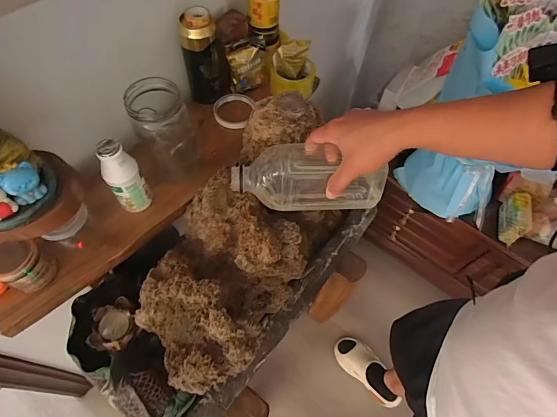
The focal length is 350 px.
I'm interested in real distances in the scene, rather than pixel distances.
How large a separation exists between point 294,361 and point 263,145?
0.970 metres

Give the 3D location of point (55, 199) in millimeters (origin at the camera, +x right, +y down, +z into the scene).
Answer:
(-278, -12, 431)

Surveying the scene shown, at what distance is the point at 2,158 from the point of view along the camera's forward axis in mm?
388

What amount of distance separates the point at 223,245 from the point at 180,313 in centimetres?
12.4

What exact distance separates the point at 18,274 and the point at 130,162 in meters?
0.211

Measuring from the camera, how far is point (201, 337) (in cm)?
52.6

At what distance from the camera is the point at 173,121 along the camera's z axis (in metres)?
0.500

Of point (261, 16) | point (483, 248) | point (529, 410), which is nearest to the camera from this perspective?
point (529, 410)

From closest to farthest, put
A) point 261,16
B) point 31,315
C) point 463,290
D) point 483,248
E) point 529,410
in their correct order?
1. point 529,410
2. point 31,315
3. point 261,16
4. point 483,248
5. point 463,290

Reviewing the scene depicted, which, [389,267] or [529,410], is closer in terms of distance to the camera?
[529,410]

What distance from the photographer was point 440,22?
47.74 inches

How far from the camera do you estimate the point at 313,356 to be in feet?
4.231

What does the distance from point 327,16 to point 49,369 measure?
141.6 cm

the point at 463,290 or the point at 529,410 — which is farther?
the point at 463,290

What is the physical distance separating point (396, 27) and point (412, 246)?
0.812m

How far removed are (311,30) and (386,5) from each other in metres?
0.298

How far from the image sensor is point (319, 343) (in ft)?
4.287

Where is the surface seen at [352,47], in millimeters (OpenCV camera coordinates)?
(295, -643, 1377)

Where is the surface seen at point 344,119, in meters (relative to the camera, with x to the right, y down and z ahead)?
(0.084, -0.113, 0.440)

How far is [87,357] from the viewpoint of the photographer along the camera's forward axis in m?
0.610

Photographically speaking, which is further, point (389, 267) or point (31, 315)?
point (389, 267)

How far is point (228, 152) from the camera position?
26.80 inches

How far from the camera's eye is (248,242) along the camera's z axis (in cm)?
54.1
